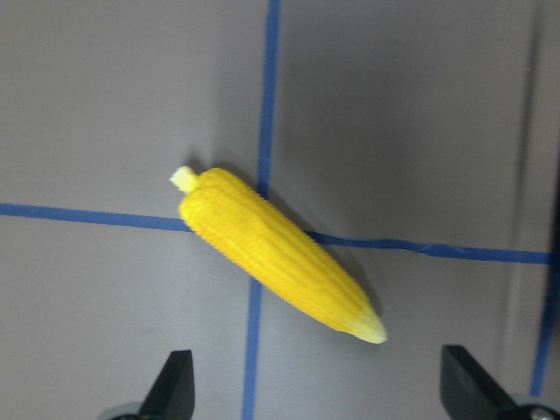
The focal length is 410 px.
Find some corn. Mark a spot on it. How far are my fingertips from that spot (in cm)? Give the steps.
Where the fingertips would meet: pixel (313, 357), depth: about 16.0 cm
Corn: pixel (232, 218), depth: about 28.0 cm
Forward = object depth - fingertip depth = 28.0 - 16.0 = 12.0 cm
Right of the fingertips: about -4.7 cm
Down from the fingertips: about -5.3 cm
Straight-line distance = sqrt(forward^2 + right^2 + down^2) = sqrt(12.0^2 + (-4.7)^2 + (-5.3)^2) = 13.9 cm
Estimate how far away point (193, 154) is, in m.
0.321
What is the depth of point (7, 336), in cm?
34.1
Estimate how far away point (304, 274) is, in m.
0.286
